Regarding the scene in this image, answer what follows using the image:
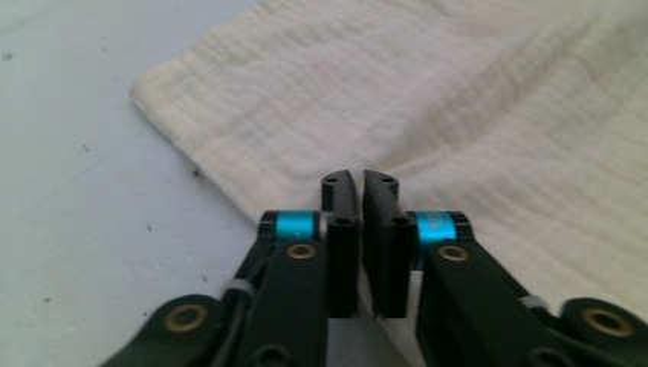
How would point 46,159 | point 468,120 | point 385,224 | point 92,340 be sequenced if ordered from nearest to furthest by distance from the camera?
point 385,224 < point 92,340 < point 468,120 < point 46,159

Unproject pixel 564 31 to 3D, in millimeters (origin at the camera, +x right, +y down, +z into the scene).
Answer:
(114, -72, 156)

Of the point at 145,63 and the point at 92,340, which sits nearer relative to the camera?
the point at 92,340

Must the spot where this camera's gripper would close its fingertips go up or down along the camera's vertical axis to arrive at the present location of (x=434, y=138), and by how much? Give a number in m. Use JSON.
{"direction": "up", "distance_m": 0.024}

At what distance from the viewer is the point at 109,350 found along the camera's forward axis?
0.342 feet

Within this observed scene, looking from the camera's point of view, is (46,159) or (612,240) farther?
(46,159)

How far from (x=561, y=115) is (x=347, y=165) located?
0.311 feet

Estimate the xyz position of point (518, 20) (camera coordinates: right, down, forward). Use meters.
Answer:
(0.098, -0.082, 0.166)

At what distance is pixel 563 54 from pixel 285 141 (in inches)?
5.09

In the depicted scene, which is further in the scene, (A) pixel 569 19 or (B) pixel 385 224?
(A) pixel 569 19

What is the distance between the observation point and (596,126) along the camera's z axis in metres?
0.133

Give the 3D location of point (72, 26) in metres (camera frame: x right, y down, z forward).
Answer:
(-0.155, -0.096, 0.202)

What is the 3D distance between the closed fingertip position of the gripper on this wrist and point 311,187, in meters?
0.015

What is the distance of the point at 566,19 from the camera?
0.530ft

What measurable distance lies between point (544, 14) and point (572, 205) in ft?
0.342

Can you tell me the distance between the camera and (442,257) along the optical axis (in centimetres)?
6.8

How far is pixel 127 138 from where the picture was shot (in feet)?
0.493

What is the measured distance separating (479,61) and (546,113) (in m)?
0.036

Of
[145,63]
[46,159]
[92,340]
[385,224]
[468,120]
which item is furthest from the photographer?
[145,63]

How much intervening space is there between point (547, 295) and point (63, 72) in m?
0.242

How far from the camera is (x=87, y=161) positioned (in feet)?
0.477

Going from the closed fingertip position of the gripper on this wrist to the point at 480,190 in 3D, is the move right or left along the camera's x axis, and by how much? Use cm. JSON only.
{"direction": "right", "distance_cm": 4.7}

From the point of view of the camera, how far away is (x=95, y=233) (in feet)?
0.415

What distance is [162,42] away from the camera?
18.6cm

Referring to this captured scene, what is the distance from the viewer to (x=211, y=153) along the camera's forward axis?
14.1 centimetres

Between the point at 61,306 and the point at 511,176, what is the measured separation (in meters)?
0.167

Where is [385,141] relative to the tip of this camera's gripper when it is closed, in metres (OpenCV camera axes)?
(0.013, -0.023, 0.008)
